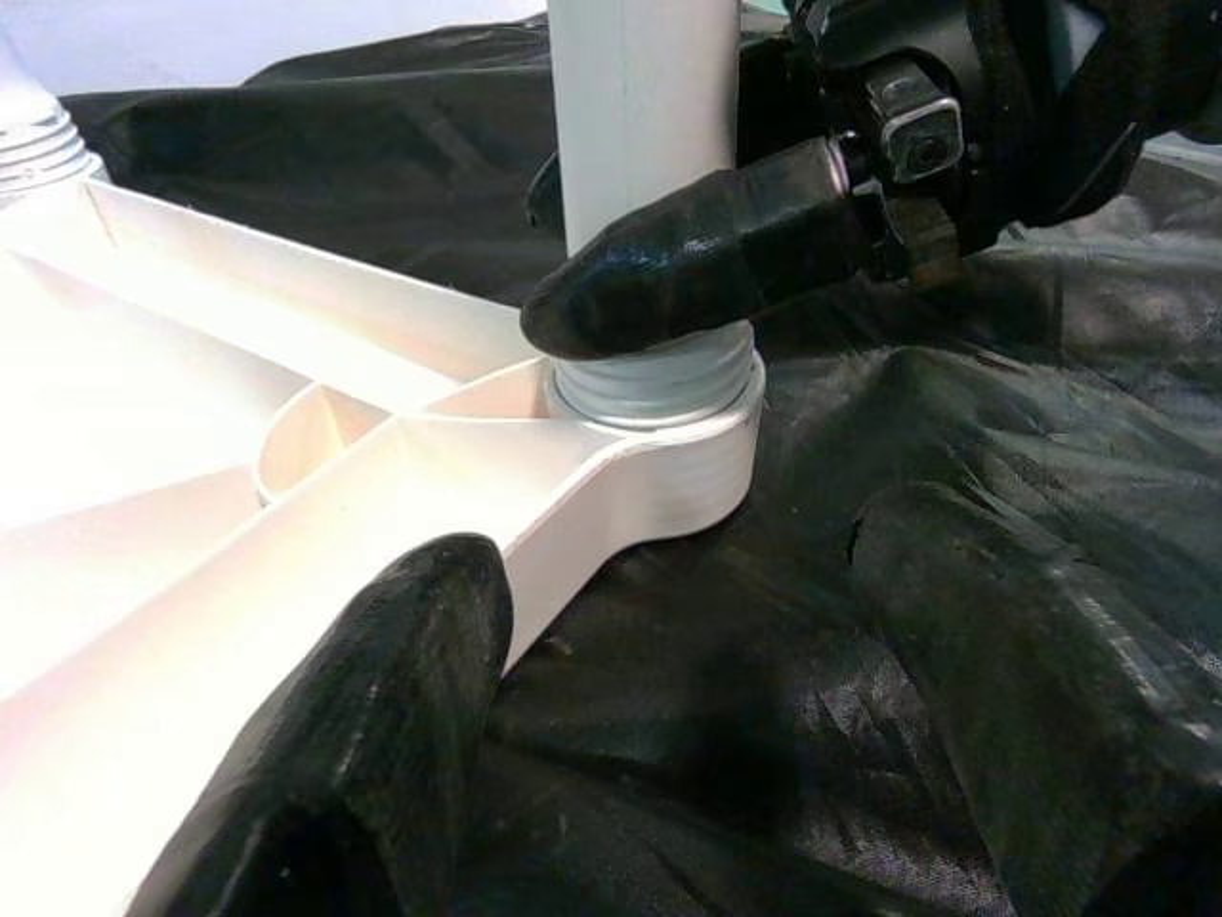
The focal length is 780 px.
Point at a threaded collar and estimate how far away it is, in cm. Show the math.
Position in the image: (650, 383)
Endpoints: (568, 404), (751, 365)
Size in the image = sqrt((751 - 568)^2 + (404 - 365)^2) = 187 px
Actual size ≈ 4.0 cm
Distance = focal length * actual size / size in the image = 780 * 4.0 / 187 = 16.7 cm
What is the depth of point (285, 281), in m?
0.24
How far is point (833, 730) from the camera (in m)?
0.14
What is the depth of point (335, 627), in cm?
7.4
